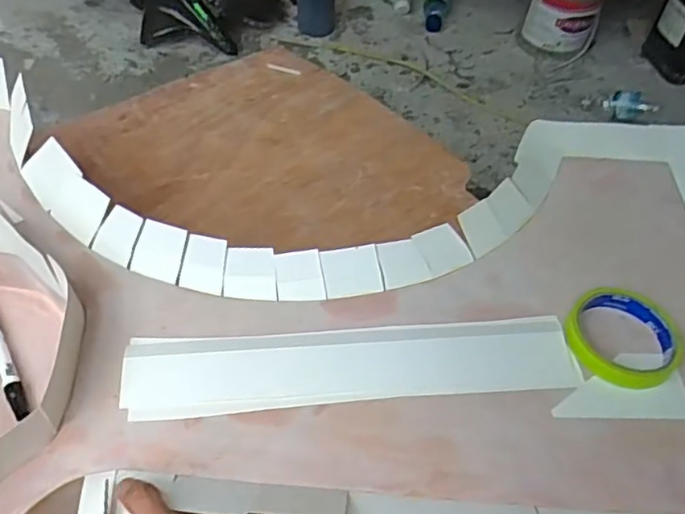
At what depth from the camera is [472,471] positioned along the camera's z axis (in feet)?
1.474

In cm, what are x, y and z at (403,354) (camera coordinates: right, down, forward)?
(4.9, 7.9, 48.9)

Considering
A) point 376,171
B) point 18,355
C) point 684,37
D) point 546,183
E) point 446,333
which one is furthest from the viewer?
point 684,37

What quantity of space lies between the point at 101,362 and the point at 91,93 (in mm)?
1061

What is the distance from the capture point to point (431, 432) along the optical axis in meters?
0.465

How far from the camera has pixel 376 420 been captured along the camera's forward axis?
47.1cm

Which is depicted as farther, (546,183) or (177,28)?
(177,28)

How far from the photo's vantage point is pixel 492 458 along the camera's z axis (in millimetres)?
456

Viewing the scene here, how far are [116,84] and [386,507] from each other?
126.2 cm

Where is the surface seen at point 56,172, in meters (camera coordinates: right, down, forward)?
(-0.282, -0.084, 0.599)

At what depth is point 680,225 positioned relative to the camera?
24.52 inches

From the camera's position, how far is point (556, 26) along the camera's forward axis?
58.32 inches

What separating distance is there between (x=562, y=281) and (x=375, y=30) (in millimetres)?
1206

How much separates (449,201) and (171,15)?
97.8 cm

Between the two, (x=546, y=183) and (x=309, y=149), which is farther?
(x=309, y=149)

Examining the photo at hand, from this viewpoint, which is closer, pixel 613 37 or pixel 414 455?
pixel 414 455

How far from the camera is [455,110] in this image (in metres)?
1.397

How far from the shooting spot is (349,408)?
477 millimetres

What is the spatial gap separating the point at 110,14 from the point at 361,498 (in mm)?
1507

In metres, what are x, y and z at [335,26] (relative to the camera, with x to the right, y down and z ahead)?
(-0.020, -0.589, 1.599)

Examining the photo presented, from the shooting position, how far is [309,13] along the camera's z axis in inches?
60.45

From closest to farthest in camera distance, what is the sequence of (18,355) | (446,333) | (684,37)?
(446,333), (18,355), (684,37)
